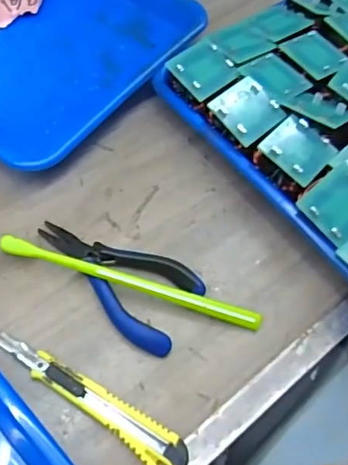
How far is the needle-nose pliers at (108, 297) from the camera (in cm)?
36.5
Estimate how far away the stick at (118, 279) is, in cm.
36.2
